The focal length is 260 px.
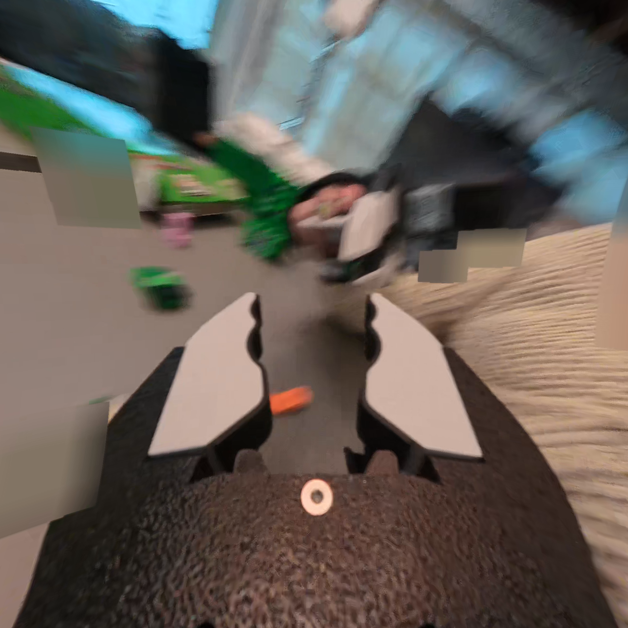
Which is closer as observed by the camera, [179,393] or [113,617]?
[113,617]

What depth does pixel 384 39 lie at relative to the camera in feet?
10.804

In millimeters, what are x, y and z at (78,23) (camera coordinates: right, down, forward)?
(-2145, -2656, 2405)

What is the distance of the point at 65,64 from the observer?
2377mm

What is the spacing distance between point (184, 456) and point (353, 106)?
15.209ft

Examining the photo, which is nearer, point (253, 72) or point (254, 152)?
point (254, 152)

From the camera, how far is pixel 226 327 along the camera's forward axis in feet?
0.330

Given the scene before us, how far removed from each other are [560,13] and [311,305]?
4.126 meters

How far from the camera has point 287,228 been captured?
1.531 ft

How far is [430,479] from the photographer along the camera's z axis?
61mm

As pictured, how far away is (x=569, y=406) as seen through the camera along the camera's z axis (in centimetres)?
17.6

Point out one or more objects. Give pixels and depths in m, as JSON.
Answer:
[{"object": "orange brick", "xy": [291, 400], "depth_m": 0.230}, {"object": "grey table", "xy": [85, 322], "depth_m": 0.203}]

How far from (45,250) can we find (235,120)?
1.820 feet

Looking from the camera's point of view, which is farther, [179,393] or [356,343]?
[356,343]

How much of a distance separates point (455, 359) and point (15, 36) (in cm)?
392.1

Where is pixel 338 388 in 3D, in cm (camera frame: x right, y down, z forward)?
(2.7, 8.2, 29.1)

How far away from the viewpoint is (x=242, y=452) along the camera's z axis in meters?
0.060

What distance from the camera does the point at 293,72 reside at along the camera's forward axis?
3604 millimetres
